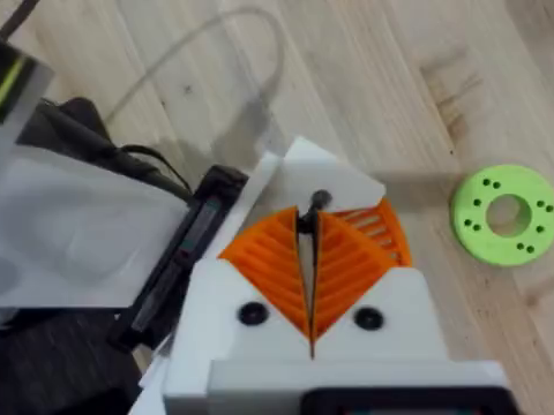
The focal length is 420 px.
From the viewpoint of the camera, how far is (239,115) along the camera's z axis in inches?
15.46

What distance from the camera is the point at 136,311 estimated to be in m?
0.206

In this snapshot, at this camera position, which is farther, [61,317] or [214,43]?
[61,317]

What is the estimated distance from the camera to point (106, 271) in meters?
0.182

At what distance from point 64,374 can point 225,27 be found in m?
1.260

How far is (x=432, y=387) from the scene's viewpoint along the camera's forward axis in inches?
3.80

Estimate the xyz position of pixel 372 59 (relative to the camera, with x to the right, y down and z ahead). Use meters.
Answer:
(0.086, -0.134, 0.375)

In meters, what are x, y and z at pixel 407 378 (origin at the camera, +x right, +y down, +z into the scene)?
(0.031, 0.041, 0.100)

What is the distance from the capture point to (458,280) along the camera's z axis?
377mm

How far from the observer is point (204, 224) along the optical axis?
199 millimetres

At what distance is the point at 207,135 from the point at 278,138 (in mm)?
67

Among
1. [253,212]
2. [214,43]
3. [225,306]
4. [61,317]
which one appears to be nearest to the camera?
[225,306]

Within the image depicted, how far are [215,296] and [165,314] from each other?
0.085 m

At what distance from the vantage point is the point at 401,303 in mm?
128

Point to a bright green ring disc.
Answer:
(506, 216)

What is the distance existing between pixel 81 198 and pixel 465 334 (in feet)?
1.147

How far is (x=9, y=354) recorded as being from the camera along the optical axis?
1.314 meters
